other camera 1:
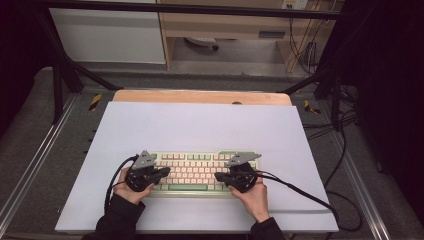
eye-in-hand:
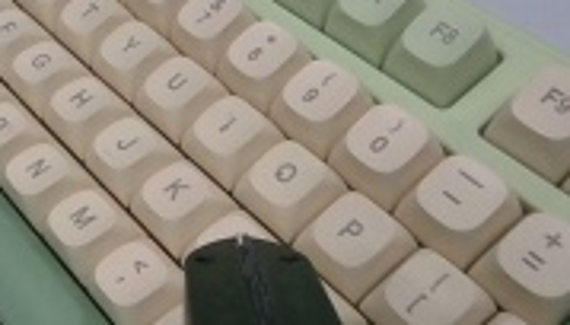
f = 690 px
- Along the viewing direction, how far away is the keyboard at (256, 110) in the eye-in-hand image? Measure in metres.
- approx. 0.164 metres
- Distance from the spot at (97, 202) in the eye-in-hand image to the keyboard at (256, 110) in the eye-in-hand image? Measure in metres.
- approx. 0.043 metres
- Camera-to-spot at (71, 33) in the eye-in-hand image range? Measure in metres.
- approx. 0.181 metres
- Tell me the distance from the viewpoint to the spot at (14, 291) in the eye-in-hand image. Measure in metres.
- approx. 0.137 metres
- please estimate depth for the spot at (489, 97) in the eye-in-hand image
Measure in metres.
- approx. 0.159 metres
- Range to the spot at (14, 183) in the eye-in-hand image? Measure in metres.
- approx. 0.152 metres
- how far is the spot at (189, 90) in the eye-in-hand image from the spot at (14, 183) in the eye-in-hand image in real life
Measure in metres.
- approx. 0.046 metres
